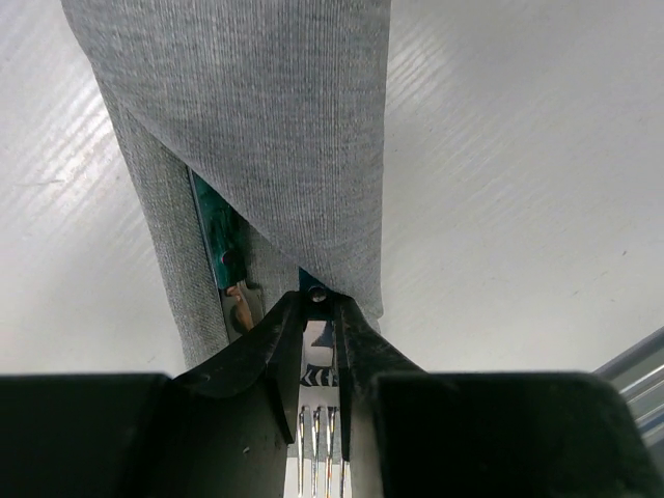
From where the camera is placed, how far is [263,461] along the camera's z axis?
0.070 meters

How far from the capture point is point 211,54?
109 mm

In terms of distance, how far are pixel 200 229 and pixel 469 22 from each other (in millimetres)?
116

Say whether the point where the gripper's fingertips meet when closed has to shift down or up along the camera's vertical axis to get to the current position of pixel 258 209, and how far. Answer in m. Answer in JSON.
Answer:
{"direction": "up", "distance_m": 0.031}

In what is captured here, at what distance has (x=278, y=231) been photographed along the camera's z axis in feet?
0.448

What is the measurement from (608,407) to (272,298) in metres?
0.140

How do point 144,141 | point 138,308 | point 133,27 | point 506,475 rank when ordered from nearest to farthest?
point 506,475 < point 133,27 < point 144,141 < point 138,308

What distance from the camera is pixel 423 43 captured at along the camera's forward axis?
137mm

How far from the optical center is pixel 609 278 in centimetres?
21.3

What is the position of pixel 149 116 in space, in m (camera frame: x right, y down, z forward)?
(-0.053, -0.040, 0.116)

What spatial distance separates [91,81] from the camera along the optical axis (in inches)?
4.92

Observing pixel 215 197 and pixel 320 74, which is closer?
pixel 320 74

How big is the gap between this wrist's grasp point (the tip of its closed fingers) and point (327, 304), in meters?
0.004

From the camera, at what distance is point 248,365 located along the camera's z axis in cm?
8.1

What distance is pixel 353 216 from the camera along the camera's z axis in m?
0.140

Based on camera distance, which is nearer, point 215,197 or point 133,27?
point 133,27

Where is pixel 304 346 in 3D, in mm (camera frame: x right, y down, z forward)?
(-11, 33, 148)

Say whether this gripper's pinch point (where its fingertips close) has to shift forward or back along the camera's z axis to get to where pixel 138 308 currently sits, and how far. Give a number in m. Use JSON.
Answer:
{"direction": "forward", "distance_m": 0.021}

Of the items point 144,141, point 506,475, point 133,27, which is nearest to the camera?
point 506,475

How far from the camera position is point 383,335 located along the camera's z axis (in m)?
0.205

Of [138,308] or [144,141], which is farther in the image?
[138,308]

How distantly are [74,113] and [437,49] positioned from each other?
12.2 centimetres

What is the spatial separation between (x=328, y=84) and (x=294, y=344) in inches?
2.98

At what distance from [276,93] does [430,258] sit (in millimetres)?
103

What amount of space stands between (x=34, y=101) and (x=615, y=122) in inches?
8.40

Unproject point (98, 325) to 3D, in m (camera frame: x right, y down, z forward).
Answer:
(-0.101, 0.030, 0.171)

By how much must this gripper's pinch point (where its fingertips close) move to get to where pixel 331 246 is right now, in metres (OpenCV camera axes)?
(0.005, -0.019, -0.008)
